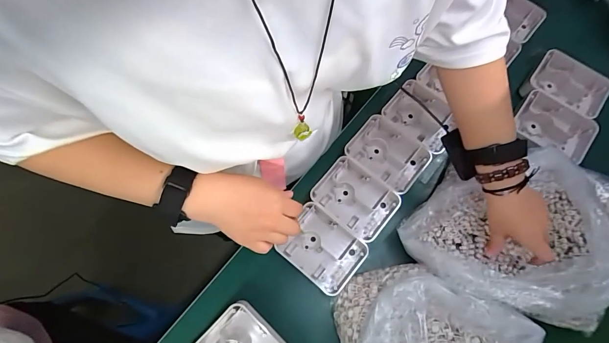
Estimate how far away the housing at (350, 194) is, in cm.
59.1
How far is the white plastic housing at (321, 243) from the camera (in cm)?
56.0
